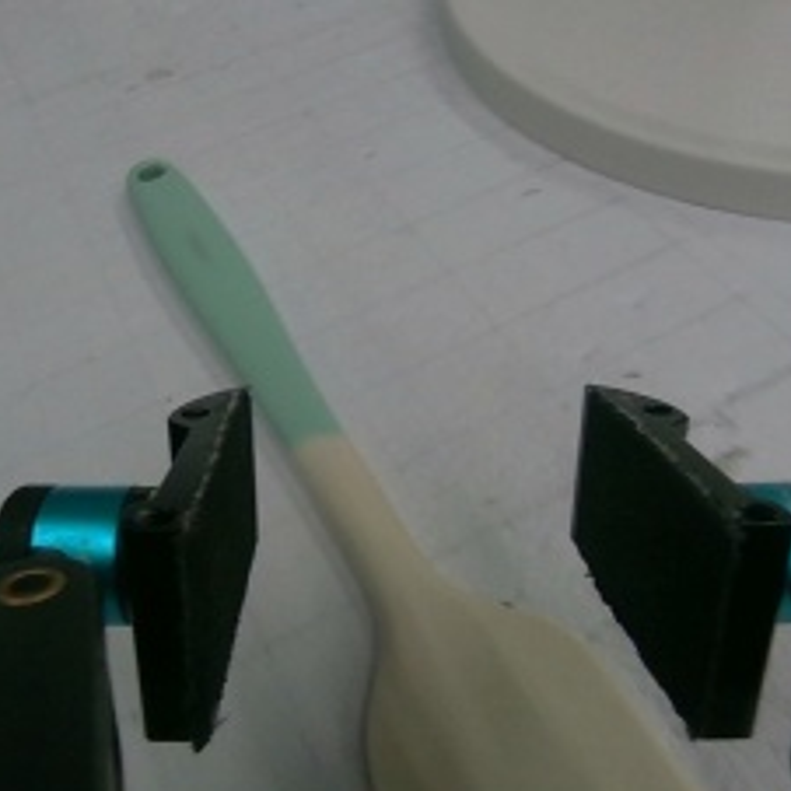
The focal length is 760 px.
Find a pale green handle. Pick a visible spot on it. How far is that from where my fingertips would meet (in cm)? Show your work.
Where the fingertips would meet: pixel (398, 463), depth ≈ 11.2 cm
Pale green handle: pixel (201, 257), depth ≈ 18.1 cm
Ahead = object depth − fingertip depth = 18.1 − 11.2 = 6.9 cm
Right of the fingertips ≈ -4.1 cm
Down from the fingertips ≈ -4.5 cm
Total distance = √(ahead² + right² + down²) = √(6.9² + (-4.1)² + (-4.5)²) = 9.2 cm
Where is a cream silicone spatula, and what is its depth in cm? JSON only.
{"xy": [516, 754], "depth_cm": 11.1}
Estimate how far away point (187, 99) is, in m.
0.227
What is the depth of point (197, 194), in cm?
19.7
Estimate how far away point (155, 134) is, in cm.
21.8
